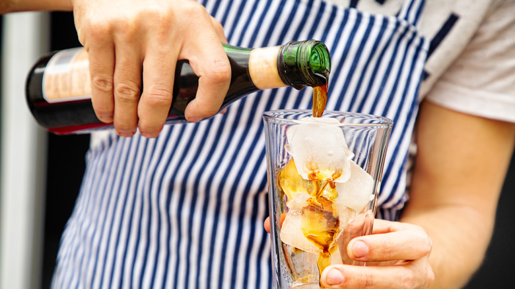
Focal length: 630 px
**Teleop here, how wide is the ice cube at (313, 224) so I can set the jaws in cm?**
4.5

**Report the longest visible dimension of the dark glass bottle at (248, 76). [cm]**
23.5

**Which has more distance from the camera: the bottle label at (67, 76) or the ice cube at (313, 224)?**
bottle label

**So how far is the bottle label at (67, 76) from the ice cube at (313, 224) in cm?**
23.9

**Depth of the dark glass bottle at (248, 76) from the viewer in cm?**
46.3

